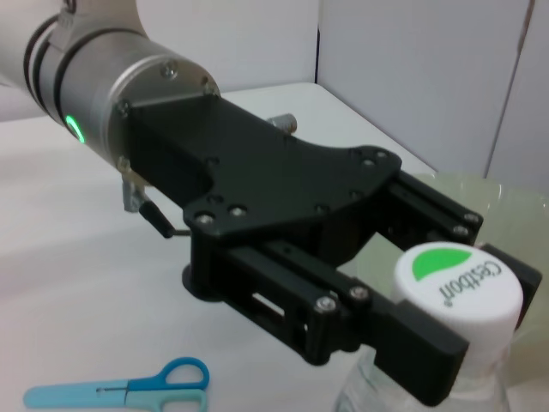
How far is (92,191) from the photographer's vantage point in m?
0.568

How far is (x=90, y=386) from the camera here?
1.181 feet

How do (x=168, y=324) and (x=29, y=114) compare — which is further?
(x=29, y=114)

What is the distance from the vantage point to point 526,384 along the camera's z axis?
37.6 centimetres

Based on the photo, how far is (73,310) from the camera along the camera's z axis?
0.421 meters

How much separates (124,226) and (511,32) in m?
0.409

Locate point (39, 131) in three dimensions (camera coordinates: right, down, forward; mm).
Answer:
(-314, -98, 683)

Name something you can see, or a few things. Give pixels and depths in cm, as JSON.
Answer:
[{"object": "scissors", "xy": [129, 394], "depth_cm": 35.4}]

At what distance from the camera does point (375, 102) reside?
2.364 feet

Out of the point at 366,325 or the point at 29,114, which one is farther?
the point at 29,114

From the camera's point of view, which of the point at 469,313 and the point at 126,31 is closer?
the point at 469,313

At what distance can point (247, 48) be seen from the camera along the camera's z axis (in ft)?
2.635

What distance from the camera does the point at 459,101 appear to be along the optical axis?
0.564 metres

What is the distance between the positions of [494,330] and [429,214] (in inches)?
2.11

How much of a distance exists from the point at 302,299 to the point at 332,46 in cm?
72.8

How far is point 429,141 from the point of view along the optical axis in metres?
0.626

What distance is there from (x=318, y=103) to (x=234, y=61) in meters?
0.146

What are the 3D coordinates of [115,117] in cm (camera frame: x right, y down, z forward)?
(-6.5, -3.5, 20.4)
